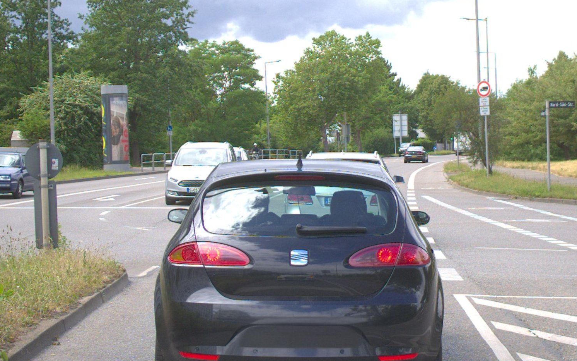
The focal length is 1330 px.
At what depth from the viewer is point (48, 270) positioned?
43.2 ft

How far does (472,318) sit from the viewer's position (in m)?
12.1

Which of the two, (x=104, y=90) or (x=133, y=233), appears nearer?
(x=133, y=233)

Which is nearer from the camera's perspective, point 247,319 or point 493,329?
point 247,319

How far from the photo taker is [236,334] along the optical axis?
7.11 metres

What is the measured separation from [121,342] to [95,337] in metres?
0.36

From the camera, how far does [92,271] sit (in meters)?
13.4

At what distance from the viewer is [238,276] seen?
7.25 m

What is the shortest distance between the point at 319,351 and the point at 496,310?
19.6 ft

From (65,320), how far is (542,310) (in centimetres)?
466

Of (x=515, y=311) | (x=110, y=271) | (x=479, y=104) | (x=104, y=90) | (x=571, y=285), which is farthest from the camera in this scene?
(x=104, y=90)

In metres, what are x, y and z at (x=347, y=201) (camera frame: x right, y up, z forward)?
(0.39, -0.14, 8.83)

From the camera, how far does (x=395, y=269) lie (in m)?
7.37

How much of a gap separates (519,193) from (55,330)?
1232 inches

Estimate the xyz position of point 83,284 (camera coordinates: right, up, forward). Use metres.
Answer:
(-1.95, -0.98, 12.62)

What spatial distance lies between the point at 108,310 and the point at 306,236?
513cm

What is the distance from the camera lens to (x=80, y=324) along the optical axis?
11.1 metres

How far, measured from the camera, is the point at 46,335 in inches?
397

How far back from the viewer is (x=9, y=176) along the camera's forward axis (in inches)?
1565

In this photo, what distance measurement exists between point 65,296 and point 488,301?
14.4 feet

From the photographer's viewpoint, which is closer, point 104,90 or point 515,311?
point 515,311

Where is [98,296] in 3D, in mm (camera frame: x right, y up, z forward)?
(-1802, -1093, 12557)

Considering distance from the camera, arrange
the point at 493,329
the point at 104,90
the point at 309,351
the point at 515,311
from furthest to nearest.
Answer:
the point at 104,90, the point at 515,311, the point at 493,329, the point at 309,351
